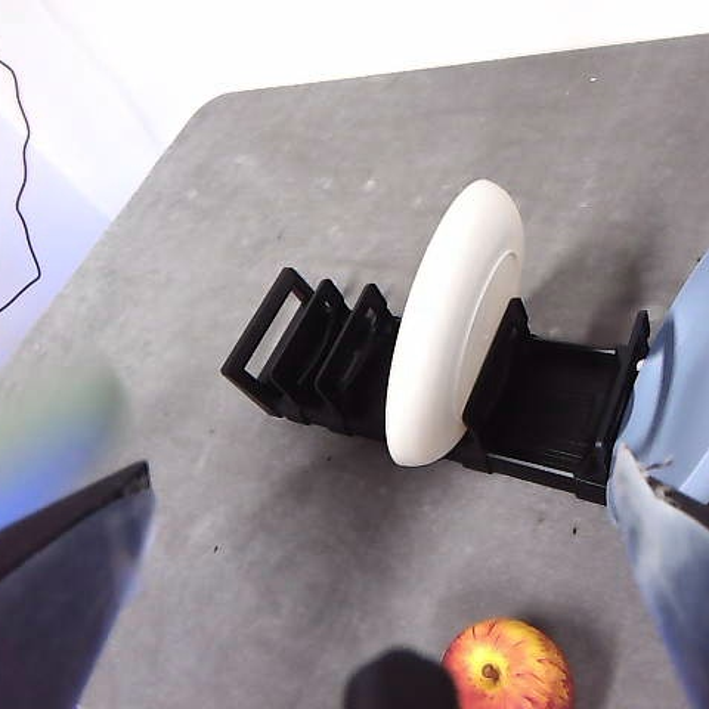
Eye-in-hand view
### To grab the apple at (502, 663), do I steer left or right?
Right

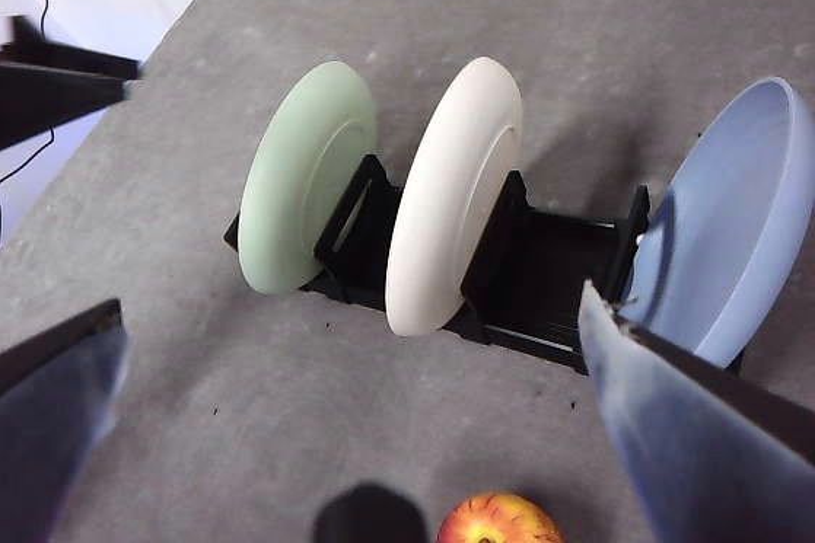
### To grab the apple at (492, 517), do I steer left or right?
Right

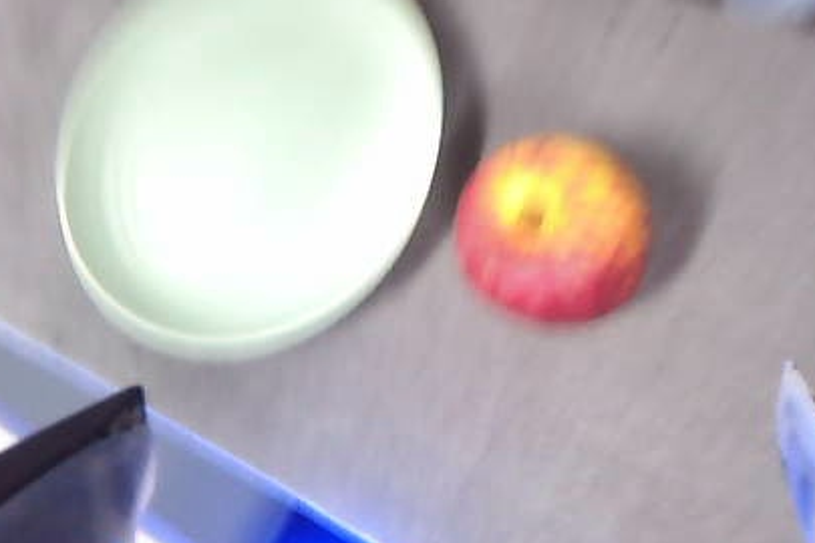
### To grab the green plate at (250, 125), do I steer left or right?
Left

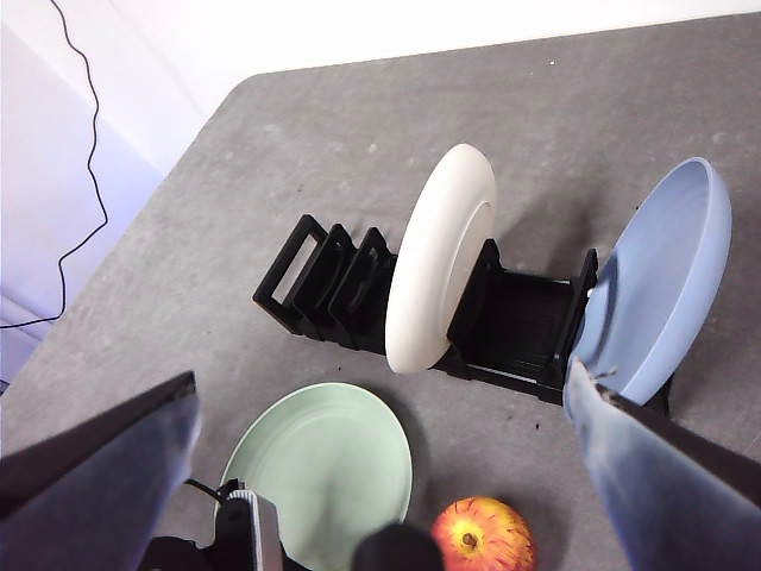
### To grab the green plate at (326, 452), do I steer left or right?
Left

